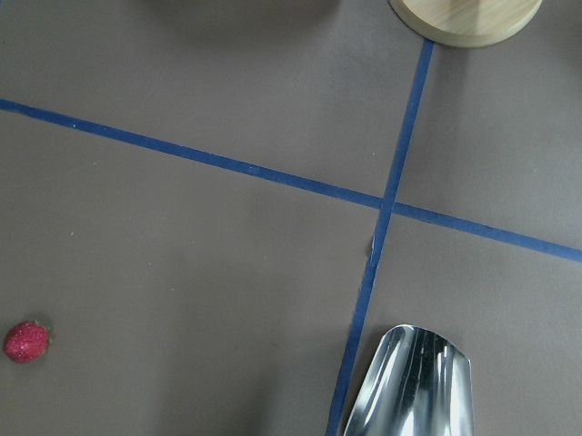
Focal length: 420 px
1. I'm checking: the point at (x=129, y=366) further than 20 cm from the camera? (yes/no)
yes
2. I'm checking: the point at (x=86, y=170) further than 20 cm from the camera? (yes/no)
yes
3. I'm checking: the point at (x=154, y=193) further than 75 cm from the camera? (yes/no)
no
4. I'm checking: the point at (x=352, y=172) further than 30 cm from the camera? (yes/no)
yes
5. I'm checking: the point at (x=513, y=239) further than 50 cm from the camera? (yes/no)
no
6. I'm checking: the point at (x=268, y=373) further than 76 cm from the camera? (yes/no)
no
